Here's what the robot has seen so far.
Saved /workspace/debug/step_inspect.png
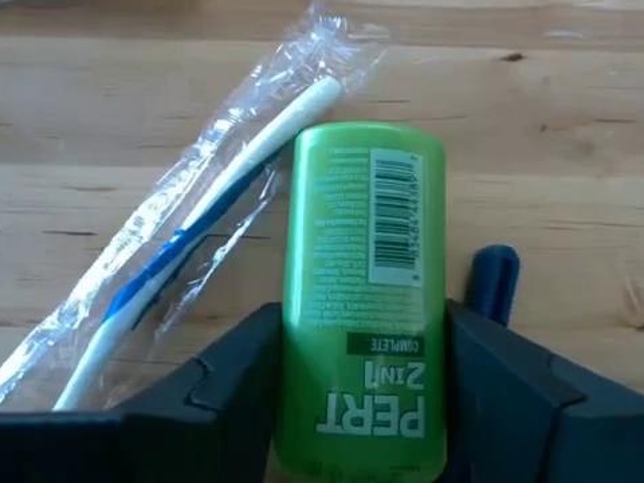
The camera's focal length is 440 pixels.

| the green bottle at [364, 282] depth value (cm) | 9.2 |
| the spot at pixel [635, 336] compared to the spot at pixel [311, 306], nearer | spot at pixel [311, 306] |
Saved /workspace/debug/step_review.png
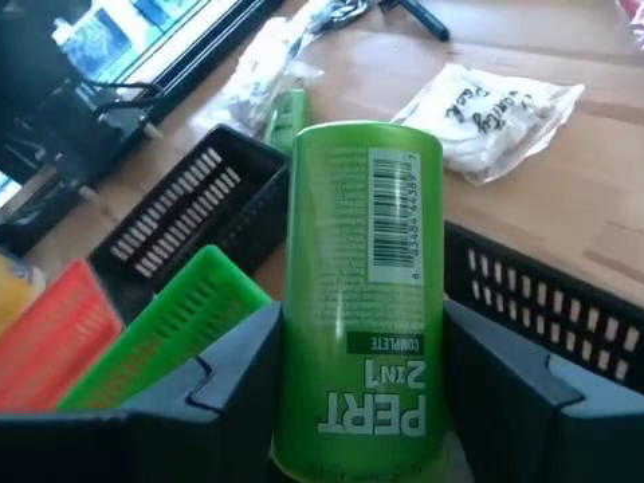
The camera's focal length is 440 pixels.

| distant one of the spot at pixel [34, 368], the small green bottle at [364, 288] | spot at pixel [34, 368] |
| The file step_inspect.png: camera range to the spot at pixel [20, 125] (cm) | 12.9 |
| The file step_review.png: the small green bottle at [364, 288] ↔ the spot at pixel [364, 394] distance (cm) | 2.1 |
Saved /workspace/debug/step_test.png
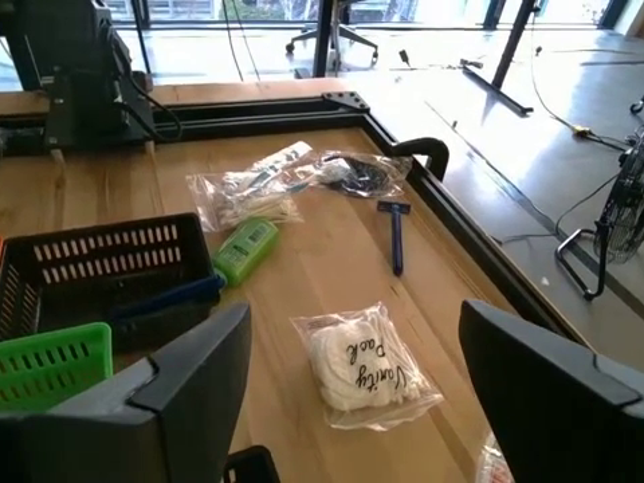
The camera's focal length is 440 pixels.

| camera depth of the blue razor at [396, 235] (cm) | 47.1 |
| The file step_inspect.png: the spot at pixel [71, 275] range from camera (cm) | 11.8 |
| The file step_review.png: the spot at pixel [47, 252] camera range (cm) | 48.8 |
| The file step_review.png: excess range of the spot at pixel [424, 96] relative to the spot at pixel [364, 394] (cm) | 21.8 |
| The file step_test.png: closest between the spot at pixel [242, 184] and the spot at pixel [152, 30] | spot at pixel [242, 184] |
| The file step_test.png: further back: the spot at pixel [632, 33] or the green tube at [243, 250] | spot at pixel [632, 33] |
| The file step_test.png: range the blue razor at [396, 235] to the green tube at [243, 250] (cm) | 16.7 |
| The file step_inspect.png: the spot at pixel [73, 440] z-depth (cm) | 3.4 |
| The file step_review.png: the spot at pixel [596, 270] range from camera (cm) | 21.1 |
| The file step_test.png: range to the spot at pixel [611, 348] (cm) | 148.8 |
